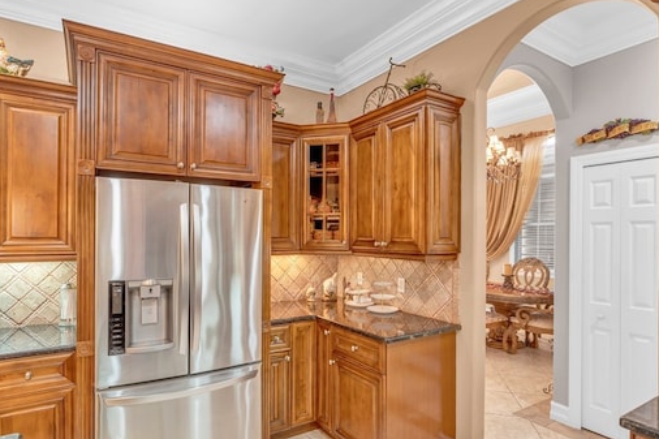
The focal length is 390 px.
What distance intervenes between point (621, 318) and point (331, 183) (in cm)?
255

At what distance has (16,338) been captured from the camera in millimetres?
2261

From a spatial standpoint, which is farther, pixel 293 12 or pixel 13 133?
pixel 293 12

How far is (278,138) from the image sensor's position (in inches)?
134

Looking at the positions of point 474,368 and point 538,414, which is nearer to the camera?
point 474,368

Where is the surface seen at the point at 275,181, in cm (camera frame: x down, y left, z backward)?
(-33, 48, -340)

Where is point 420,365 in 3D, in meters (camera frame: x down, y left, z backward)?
(0.99, -0.61, -2.62)

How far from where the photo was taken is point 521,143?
601 cm

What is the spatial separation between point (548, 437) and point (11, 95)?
14.9 ft

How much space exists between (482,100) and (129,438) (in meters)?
3.13

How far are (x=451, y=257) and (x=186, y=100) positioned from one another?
2079mm

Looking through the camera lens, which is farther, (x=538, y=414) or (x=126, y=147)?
(x=538, y=414)

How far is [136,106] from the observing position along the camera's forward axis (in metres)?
2.30

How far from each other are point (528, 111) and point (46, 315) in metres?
6.31

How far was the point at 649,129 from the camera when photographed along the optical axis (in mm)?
2968

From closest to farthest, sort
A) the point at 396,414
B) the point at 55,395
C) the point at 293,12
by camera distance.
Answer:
the point at 55,395, the point at 396,414, the point at 293,12

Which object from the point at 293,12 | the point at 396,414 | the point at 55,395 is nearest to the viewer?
the point at 55,395

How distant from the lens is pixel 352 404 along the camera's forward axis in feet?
9.05

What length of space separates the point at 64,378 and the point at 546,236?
6.02 metres

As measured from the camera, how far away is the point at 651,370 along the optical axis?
2945 millimetres

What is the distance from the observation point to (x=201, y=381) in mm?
2329

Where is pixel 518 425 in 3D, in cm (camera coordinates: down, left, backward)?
(177, -162, -335)

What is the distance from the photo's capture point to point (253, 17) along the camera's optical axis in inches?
122
